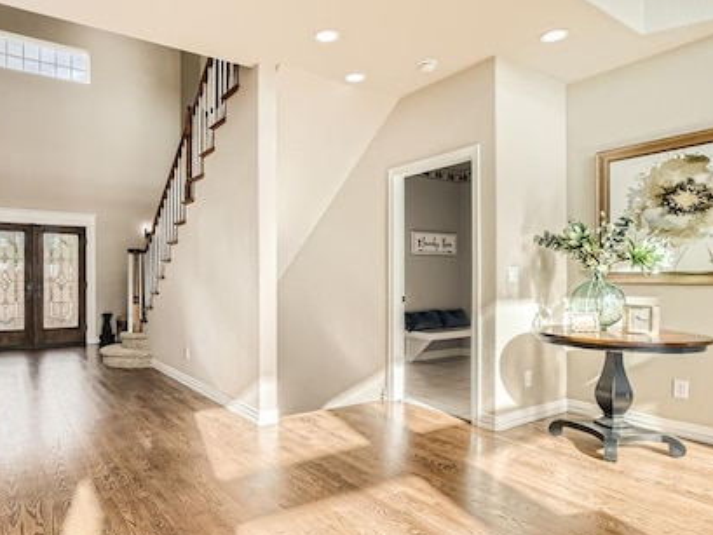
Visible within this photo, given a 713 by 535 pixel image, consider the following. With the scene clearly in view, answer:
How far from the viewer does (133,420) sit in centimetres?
361

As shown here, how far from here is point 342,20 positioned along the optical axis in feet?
10.4

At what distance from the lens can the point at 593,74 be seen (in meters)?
4.23

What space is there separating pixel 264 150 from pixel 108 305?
579 centimetres

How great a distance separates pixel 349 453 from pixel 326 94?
2.87 m

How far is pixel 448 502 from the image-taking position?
2.50 m

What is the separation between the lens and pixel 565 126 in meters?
4.38

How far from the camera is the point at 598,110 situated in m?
4.24

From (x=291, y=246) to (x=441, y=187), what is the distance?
3956 mm

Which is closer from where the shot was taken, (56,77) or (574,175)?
(574,175)

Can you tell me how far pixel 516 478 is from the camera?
2.88m

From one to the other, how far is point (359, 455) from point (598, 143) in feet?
9.91

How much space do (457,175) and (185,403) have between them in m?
5.49

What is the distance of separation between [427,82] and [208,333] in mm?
2888

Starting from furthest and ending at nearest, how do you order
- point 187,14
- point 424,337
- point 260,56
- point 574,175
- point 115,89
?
1. point 115,89
2. point 424,337
3. point 574,175
4. point 260,56
5. point 187,14

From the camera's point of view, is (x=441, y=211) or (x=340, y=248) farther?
(x=441, y=211)

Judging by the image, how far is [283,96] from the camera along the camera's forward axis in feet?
13.2

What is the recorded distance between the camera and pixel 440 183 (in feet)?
26.3

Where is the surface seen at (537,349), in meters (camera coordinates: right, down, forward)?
(1.40, 0.65, 4.14)

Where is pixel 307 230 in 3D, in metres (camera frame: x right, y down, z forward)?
(-0.49, -0.35, 4.76)

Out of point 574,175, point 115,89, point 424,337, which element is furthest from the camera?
point 115,89

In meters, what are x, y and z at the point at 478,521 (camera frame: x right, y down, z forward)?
(0.54, 1.16, 2.32)

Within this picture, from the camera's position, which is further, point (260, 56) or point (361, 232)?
point (361, 232)
